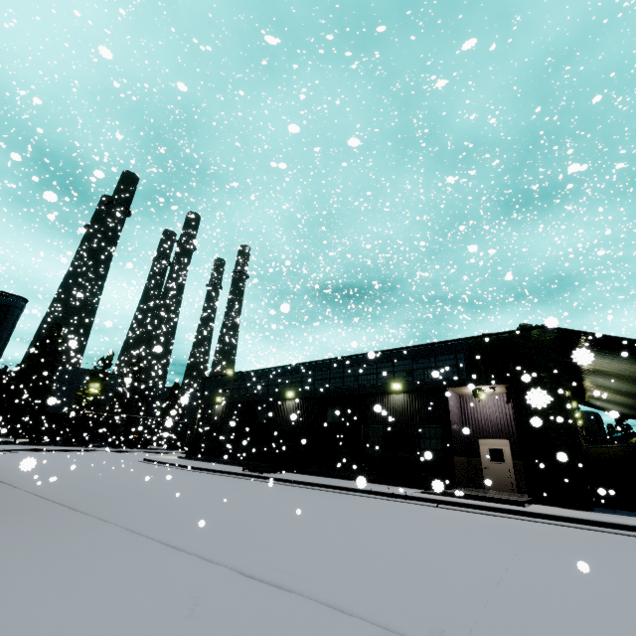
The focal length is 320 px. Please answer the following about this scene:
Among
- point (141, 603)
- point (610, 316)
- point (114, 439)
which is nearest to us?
point (141, 603)

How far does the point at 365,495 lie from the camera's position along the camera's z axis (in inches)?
567

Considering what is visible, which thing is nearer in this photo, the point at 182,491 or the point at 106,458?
the point at 182,491

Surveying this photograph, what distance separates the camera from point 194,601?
10.2 feet

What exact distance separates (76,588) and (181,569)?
109 centimetres

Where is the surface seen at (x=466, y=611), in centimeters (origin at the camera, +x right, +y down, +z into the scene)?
(184, 364, 395)

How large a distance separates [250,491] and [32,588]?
11.5 metres

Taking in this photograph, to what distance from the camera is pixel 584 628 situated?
12.3ft

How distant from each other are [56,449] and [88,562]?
135ft

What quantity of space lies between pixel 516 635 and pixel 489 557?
336 centimetres

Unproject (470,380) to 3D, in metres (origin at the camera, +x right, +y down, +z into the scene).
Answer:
(8.12, 3.31, 16.94)

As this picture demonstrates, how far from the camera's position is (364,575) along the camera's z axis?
4898 millimetres

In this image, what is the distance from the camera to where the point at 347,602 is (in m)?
3.27

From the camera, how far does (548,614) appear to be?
4031mm

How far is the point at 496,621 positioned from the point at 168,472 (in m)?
20.4

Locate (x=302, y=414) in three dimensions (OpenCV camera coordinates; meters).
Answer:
(-1.14, 7.17, 23.53)

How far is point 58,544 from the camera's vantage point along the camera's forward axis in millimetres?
4539

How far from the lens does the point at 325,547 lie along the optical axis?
6.30 m

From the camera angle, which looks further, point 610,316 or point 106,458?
point 106,458

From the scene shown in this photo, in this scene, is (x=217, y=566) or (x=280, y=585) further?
(x=217, y=566)

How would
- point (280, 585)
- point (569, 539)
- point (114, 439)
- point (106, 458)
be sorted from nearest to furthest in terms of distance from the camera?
point (280, 585)
point (569, 539)
point (106, 458)
point (114, 439)

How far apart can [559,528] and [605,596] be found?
6816 mm

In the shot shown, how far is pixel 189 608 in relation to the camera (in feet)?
9.79
